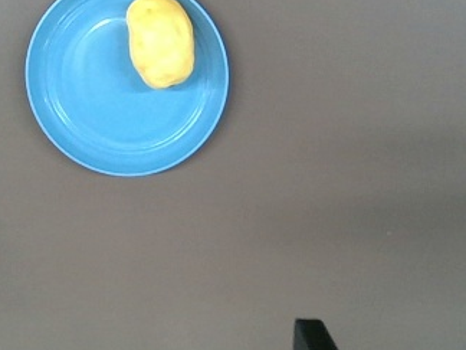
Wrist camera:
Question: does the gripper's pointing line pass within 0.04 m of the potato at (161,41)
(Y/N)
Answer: N

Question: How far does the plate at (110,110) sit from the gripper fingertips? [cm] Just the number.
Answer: 41.8

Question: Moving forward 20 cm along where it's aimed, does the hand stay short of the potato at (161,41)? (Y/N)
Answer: Y

